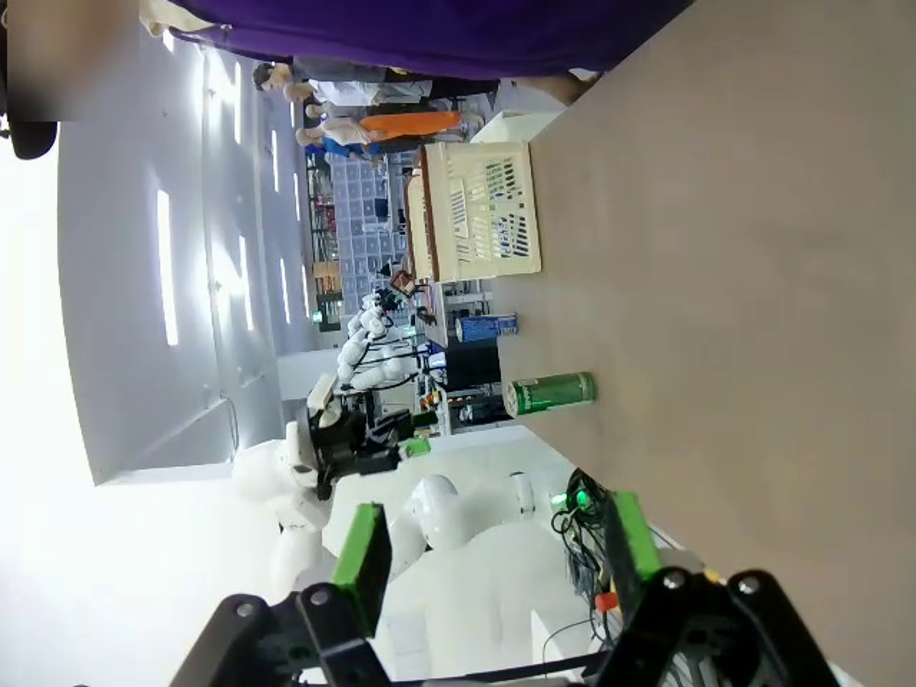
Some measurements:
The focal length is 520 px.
Q: Applying a synthetic depth-of-field filter focused right near the lens, which would lose more detail, the blue can @ (487, 328) or the green can @ (551, 394)?
A: the blue can
Q: For a time-of-flight sensor at the lens, would the green can @ (551, 394) or the blue can @ (487, 328) return its echo later? Answer the blue can @ (487, 328) or the green can @ (551, 394).
A: the blue can
